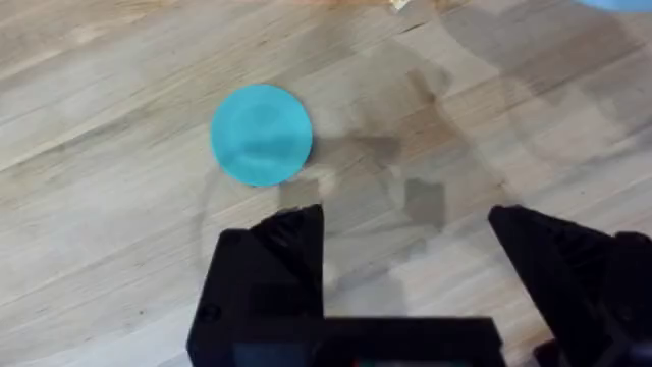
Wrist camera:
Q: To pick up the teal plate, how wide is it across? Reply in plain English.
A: Approximately 11.5 cm.
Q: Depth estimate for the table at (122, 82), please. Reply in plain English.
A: It's 42.1 cm away.
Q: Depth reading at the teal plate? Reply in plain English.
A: 42.3 cm from the camera.
